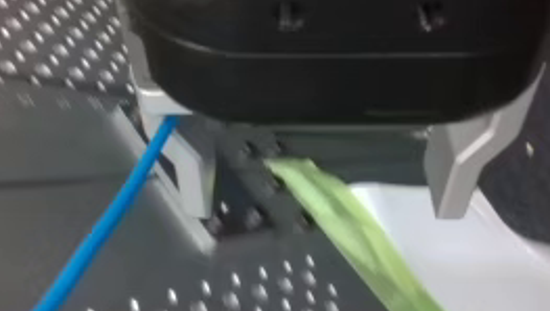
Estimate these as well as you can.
### Q: distance between pixel (502,291) and pixel (9,282) in inches? No need to be exact.
approximately 14 in

### Pick the farther one: pixel (318,130) or pixel (327,274).
pixel (318,130)

### How far does the camera sit from pixel (502,291) in inches? No need to be exact.
approximately 18 in

### How far away does pixel (136,303) sit from the point where this was shot in inches? No need to be exact.
approximately 10 in

